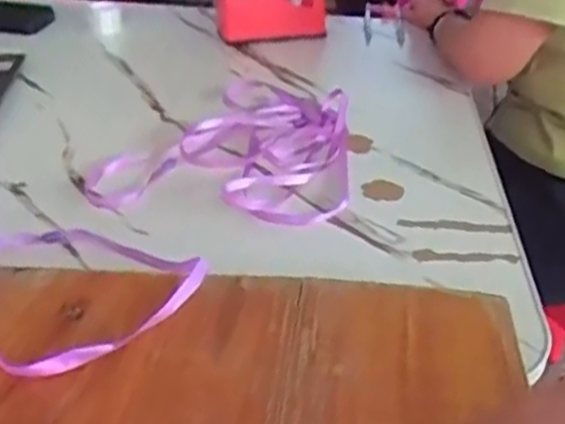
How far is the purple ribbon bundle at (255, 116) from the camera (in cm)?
74.3
